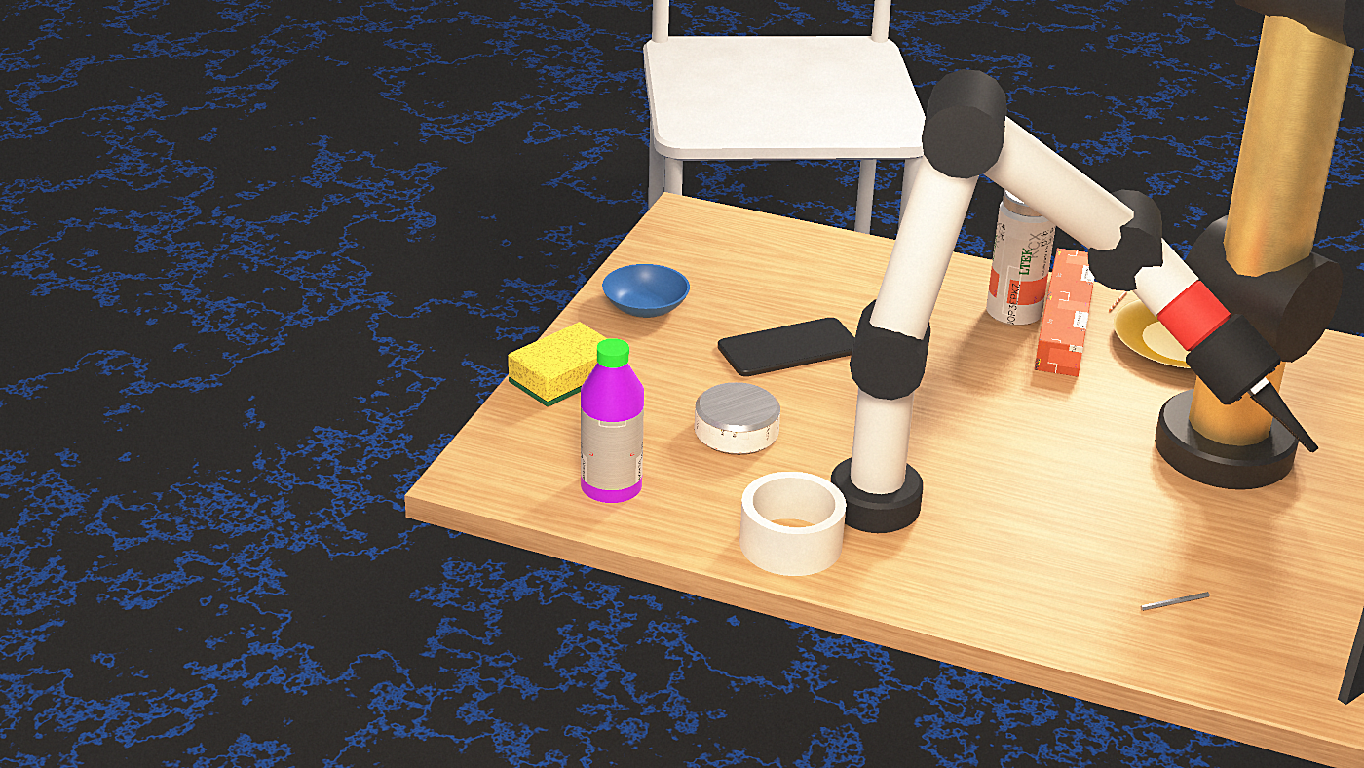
Checking: how far is the box @ x=1065, y=314 from my camera right now?
Answer: 2.11 m
Between the bowl @ x=646, y=289 and the spot at x=630, y=661, how far is it?
Answer: 0.73 m
camera to the spot at x=484, y=635 longer than camera to the bowl @ x=646, y=289?
Answer: yes
what's the real distance the box @ x=1065, y=314 to the spot at x=484, y=635
Answer: 1.05 m
How do the sponge @ x=555, y=364 and the spot at x=630, y=661 compare, which is closer to the camera?
Answer: the sponge @ x=555, y=364
Distance of the spot at x=965, y=426 from the lens?
Answer: 2.00 m
Where along the depth axis is the spot at x=1073, y=253, counting from the camera?
Answer: 2.22 m
